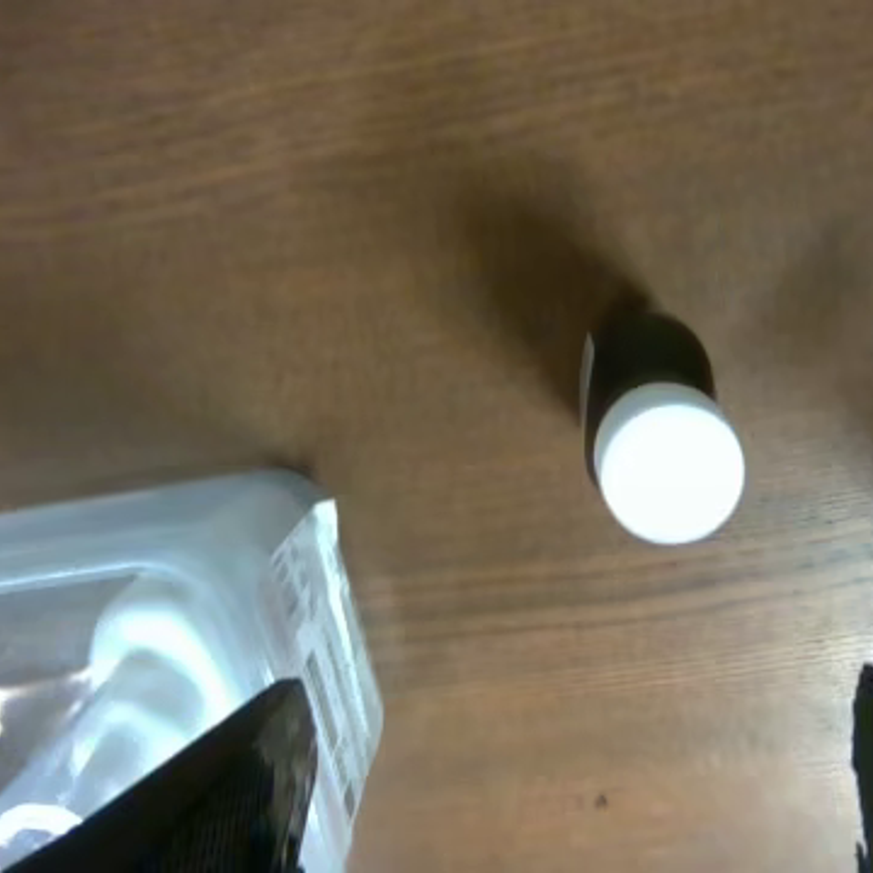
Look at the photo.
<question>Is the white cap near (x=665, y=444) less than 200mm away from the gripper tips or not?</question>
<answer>Yes</answer>
